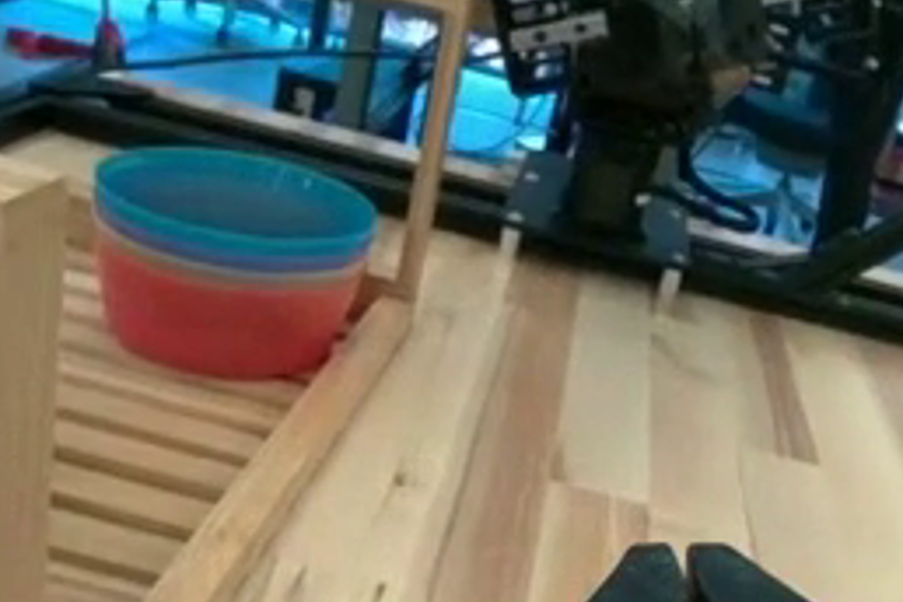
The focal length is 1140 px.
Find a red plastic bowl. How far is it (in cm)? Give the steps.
Position in the image: (211, 323)
Edges: (102, 294), (341, 328)
Size in the image = √((341 − 102)² + (328 − 294)²) = 241 px
Actual size ≈ 10.1 cm
Depth = focal length × actual size ÷ size in the image = 1140 × 10.1 ÷ 241 = 47.8 cm
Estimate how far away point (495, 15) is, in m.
0.559
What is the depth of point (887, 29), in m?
0.582
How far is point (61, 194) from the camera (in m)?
0.180
